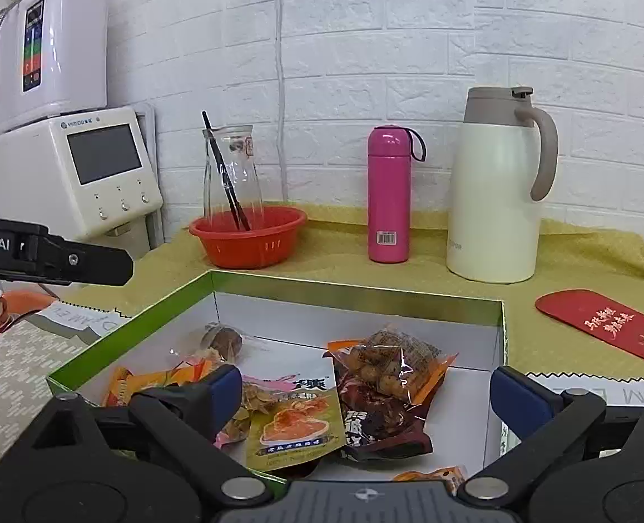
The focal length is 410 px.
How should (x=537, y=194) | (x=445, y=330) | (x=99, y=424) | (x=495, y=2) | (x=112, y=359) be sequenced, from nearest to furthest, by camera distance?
1. (x=99, y=424)
2. (x=112, y=359)
3. (x=445, y=330)
4. (x=537, y=194)
5. (x=495, y=2)

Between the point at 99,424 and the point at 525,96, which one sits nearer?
the point at 99,424

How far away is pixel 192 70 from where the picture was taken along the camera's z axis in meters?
0.713

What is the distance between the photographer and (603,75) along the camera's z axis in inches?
18.60

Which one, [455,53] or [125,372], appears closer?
[125,372]

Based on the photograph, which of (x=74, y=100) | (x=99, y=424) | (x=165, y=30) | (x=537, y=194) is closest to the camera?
(x=99, y=424)

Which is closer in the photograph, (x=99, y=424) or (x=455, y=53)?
(x=99, y=424)

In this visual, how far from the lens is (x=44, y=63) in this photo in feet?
1.884

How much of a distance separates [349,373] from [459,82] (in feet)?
1.548

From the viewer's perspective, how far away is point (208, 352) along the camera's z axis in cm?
34.2

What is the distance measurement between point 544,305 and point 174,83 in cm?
74.9

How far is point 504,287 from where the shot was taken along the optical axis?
0.505m

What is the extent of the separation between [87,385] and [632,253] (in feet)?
2.257

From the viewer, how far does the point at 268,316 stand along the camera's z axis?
39.2 centimetres

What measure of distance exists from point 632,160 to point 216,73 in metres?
0.726

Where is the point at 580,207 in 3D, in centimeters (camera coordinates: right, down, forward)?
(39.7, -8.7, 55.1)

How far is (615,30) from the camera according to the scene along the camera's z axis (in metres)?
0.439

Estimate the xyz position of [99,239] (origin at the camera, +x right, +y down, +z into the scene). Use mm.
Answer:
(-409, -40, 685)

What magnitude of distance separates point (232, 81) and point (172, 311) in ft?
1.641

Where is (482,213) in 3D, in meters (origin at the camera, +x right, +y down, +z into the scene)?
(0.205, -0.063, 0.504)

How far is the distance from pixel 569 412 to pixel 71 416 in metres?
0.107

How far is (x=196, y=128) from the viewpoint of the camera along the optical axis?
74.9 centimetres

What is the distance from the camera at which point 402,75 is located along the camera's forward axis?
59.1cm
